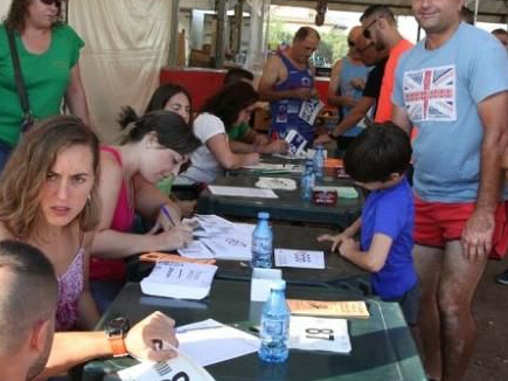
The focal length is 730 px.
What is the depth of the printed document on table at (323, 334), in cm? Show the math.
Edges: (289, 333), (350, 337)
Actual size ≈ 14.9 cm
Apparent size = √((350 - 289)² + (337 - 333)²) = 61 px
Distance = focal length × actual size / apparent size = 730 × 14.9 / 61 = 178.3 cm
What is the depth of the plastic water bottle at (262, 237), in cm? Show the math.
Edges: (263, 211), (262, 268)
Actual size ≈ 18.2 cm
Apparent size = √((263 - 262)² + (268 - 211)²) = 57 px
Distance = focal length × actual size / apparent size = 730 × 18.2 / 57 = 233.1 cm
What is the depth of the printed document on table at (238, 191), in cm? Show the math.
Edges: (207, 190), (277, 194)
Actual size ≈ 33.6 cm
Apparent size = √((277 - 207)² + (194 - 190)²) = 70 px
Distance = focal length × actual size / apparent size = 730 × 33.6 / 70 = 350.4 cm
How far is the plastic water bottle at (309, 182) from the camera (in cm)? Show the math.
Edges: (311, 157), (305, 201)
Actual size ≈ 22.2 cm
Apparent size = √((311 - 305)² + (201 - 157)²) = 44 px
Distance = focal length × actual size / apparent size = 730 × 22.2 / 44 = 368.3 cm
